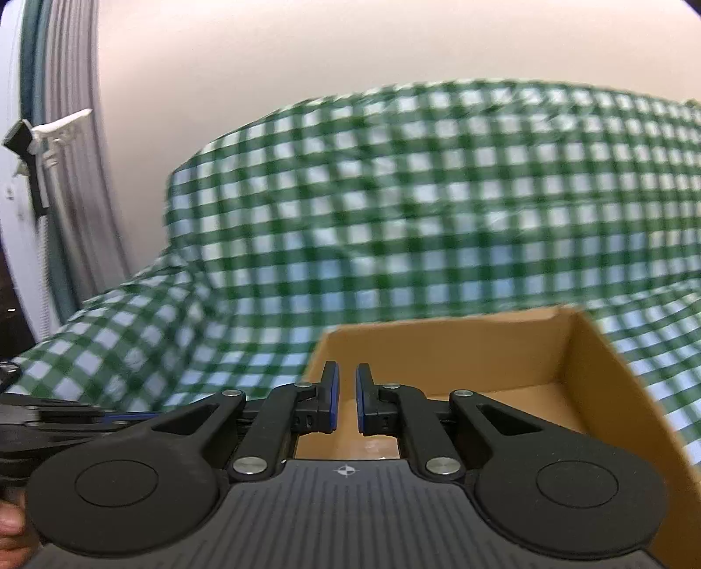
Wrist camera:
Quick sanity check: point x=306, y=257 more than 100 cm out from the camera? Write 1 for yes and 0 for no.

0

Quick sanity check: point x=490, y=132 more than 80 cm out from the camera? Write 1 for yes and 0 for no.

0

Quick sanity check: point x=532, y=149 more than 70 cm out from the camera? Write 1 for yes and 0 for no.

0

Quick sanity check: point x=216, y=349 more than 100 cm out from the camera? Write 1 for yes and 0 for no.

0

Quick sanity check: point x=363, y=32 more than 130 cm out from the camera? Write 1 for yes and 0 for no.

0

